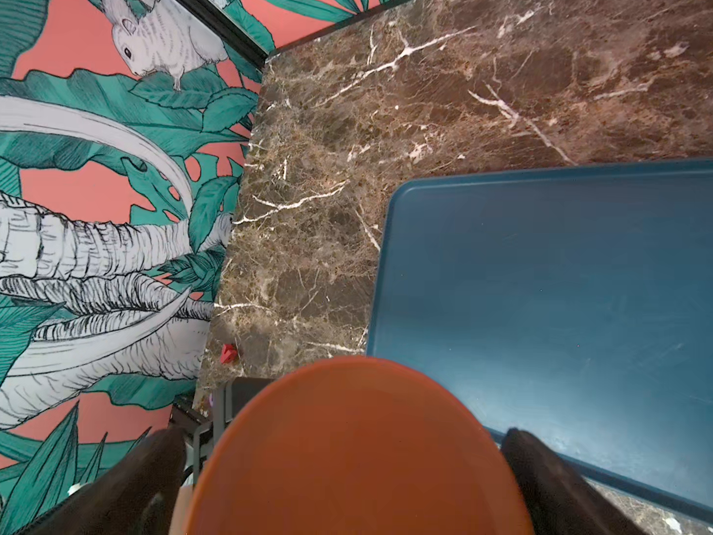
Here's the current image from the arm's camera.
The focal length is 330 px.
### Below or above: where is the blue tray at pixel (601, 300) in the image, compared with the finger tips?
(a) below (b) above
b

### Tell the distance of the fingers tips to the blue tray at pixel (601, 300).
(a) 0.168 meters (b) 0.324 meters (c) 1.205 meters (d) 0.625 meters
b

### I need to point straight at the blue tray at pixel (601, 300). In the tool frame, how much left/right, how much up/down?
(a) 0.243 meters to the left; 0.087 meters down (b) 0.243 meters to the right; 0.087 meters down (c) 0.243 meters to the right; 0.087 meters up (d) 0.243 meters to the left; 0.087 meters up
b

